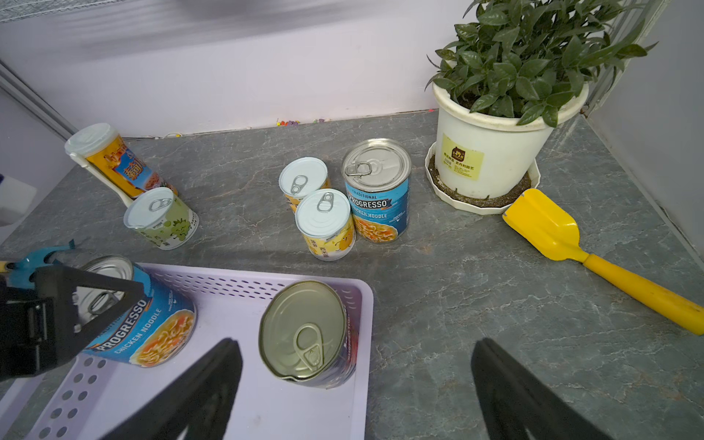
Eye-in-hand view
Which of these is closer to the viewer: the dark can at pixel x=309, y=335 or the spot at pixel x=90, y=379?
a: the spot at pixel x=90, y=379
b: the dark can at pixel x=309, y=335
b
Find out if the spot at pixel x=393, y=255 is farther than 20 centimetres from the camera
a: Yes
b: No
a
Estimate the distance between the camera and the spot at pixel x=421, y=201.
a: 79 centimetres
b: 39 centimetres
b
